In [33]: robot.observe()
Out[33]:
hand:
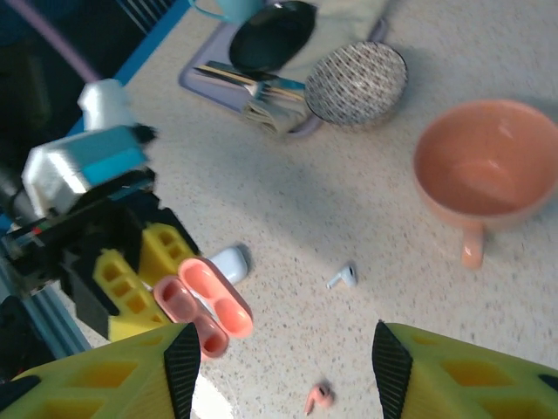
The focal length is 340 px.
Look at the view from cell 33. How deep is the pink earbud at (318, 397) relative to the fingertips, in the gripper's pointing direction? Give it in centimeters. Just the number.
14.4

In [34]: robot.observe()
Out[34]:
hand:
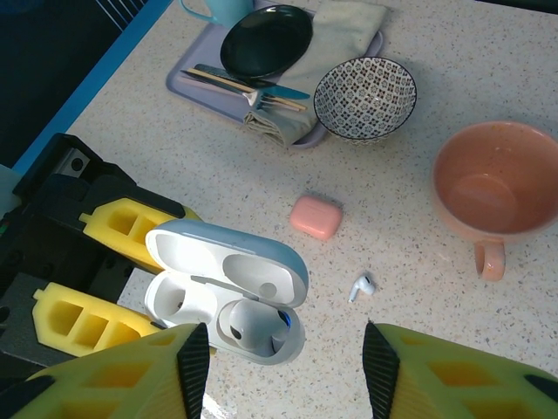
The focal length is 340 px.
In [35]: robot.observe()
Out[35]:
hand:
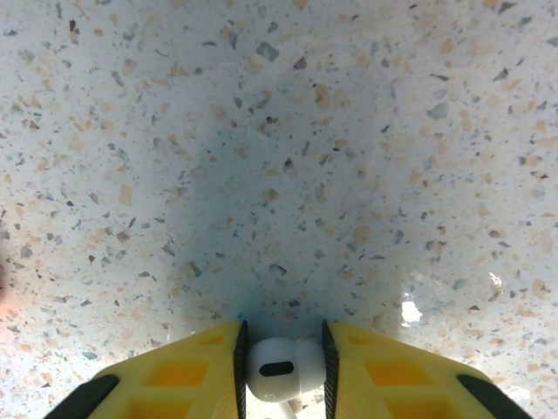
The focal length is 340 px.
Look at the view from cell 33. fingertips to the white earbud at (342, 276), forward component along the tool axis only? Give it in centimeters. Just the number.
22.5

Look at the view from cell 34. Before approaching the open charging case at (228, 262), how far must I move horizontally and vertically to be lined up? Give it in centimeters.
left by 1.8, then up by 0.9

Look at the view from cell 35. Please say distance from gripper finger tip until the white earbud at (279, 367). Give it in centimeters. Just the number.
1.0

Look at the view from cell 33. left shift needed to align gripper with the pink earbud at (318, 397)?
no

